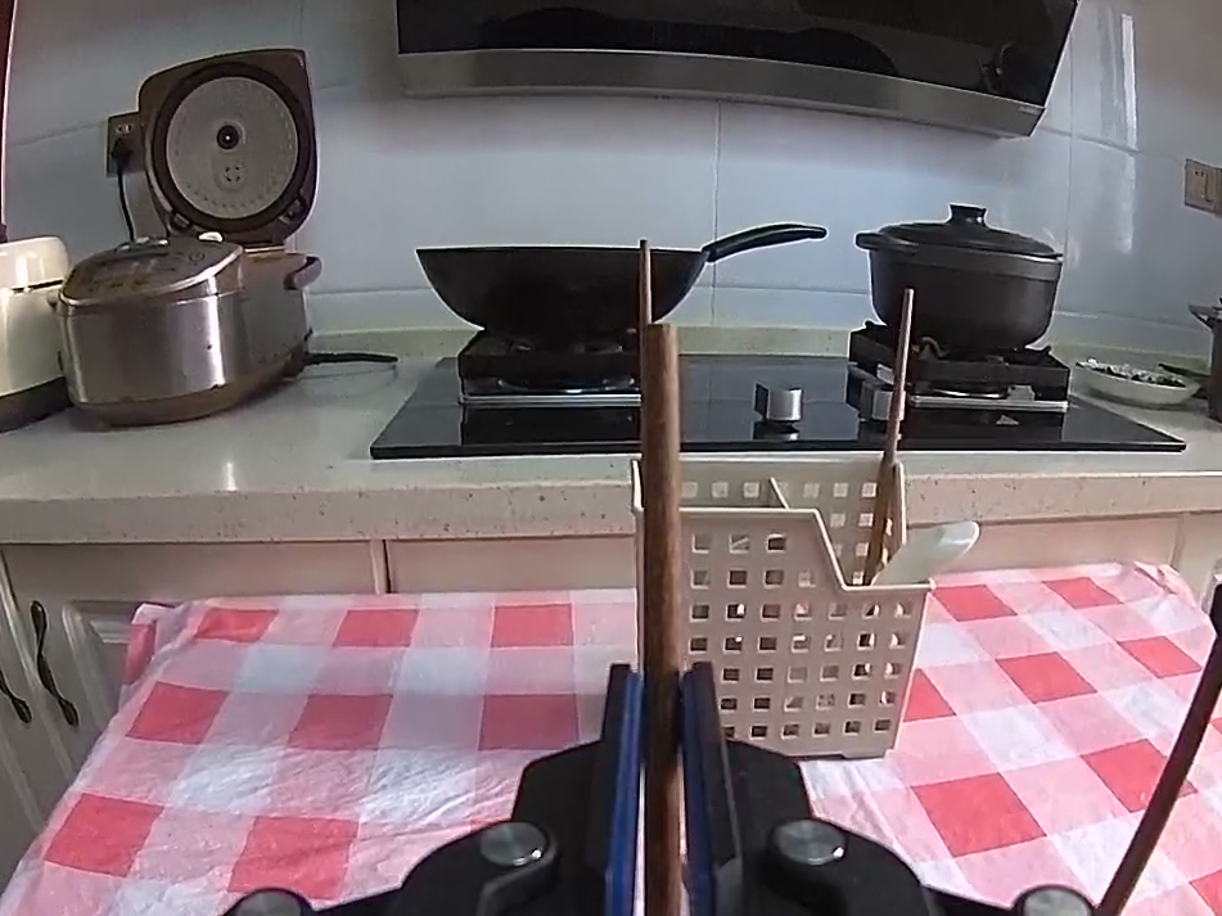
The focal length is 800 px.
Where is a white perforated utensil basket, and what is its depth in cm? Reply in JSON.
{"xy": [811, 650], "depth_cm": 37.9}
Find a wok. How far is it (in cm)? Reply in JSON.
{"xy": [512, 290], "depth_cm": 71.5}
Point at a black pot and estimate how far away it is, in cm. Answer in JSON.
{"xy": [983, 285], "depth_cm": 76.6}
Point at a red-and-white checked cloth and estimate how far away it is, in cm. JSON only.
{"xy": [305, 743], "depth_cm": 40.0}
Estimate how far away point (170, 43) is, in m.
0.86
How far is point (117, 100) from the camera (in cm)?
87.9
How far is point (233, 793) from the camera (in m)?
0.35
